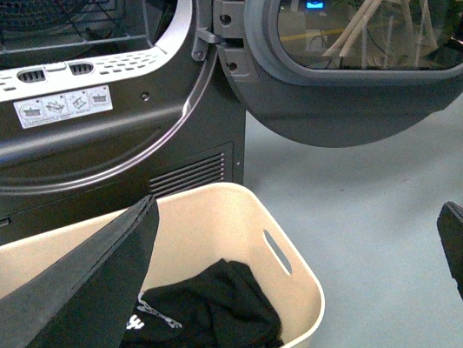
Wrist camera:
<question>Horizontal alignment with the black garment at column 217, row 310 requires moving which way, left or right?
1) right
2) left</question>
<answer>2) left</answer>
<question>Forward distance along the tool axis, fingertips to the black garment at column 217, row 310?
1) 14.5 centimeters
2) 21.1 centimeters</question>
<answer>2) 21.1 centimeters</answer>
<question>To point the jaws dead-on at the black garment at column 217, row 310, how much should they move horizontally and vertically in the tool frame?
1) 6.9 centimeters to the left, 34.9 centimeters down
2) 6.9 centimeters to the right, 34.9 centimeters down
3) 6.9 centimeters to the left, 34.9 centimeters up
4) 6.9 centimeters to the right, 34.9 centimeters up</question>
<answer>1) 6.9 centimeters to the left, 34.9 centimeters down</answer>
